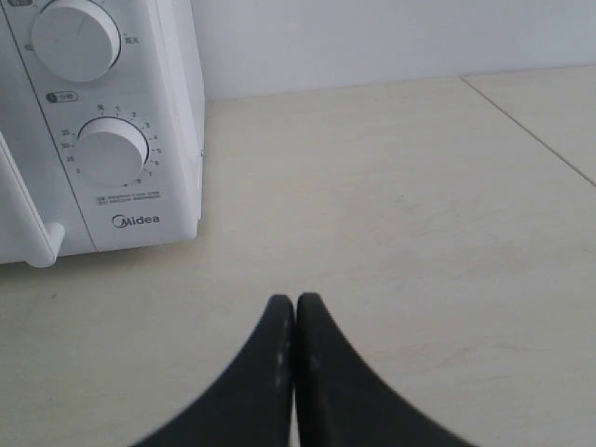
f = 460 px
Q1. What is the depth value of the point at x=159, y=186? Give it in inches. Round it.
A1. The camera is separated from the point at x=159, y=186 by 14 in.

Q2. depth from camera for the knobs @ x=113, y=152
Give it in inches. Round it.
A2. The estimated depth of the knobs @ x=113, y=152 from the camera is 12 in.

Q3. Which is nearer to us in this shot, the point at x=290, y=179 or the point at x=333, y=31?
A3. From the camera's viewpoint, the closer of the point at x=290, y=179 and the point at x=333, y=31 is the point at x=290, y=179.

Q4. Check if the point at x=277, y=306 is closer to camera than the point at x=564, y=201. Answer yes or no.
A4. Yes.

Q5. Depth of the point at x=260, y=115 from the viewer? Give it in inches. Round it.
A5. The estimated depth of the point at x=260, y=115 from the camera is 25 in.

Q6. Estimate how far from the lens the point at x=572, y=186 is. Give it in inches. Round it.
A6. In camera coordinates, the point at x=572, y=186 has a depth of 18 in.

